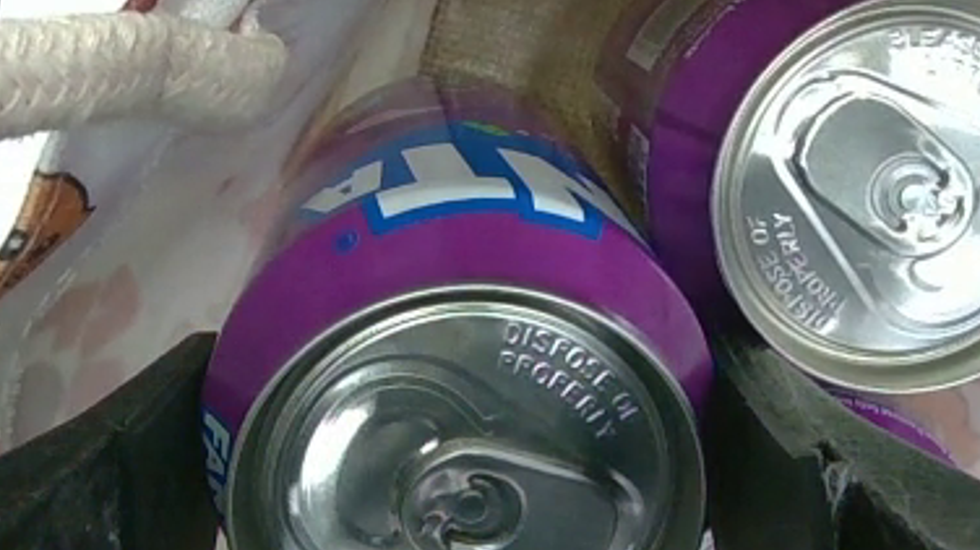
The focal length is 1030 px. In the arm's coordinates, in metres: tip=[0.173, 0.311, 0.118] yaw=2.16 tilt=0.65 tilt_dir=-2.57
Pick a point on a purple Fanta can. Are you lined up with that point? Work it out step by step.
Purple Fanta can: pixel (457, 376)
Going straight down, the gripper lands at: (471, 349)
Gap right in the picture ≈ -0.001 m
Gap up in the picture ≈ 0.009 m (measured in the arm's xy plane; from this camera angle, the point appears below the landing spot)
Picture right, in the arm's axes = (cos(yaw), sin(yaw)) = (cos(2.16), sin(2.16)) = (-0.556, 0.831)
Picture up, in the arm's axes = (-sin(yaw), cos(yaw)) = (-0.831, -0.556)
Move = gap right × picture right + gap up × picture up = -0.001 × (-0.556, 0.831) + 0.009 × (-0.831, -0.556) = (-0.007, -0.006) m
Target = tip + move = (0.173, 0.311) + (-0.007, -0.006) = (0.166, 0.305) m
Length of the move = √((-0.007)² + (-0.006)²) = 0.009 m
Lined up (within 0.02 m)? 0.009 < 0.02, so yes
